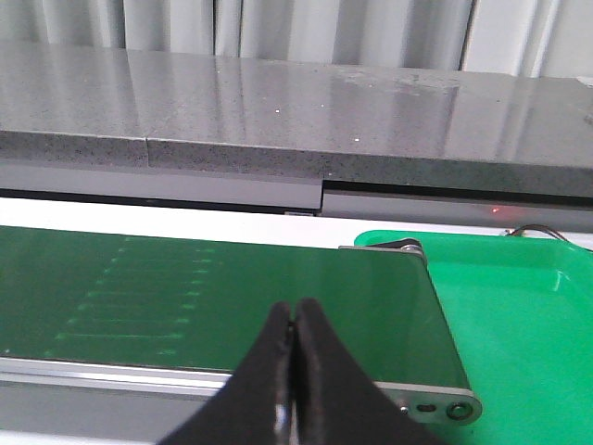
- Report the depth value at the spot at pixel column 476, row 51. (Unit: centimeters)
- 108.1 cm
- Report the depth value at the spot at pixel column 259, row 220. (Unit: centimeters)
- 59.1 cm
- Report the depth value at the spot at pixel column 95, row 144. (Unit: centimeters)
- 56.4 cm
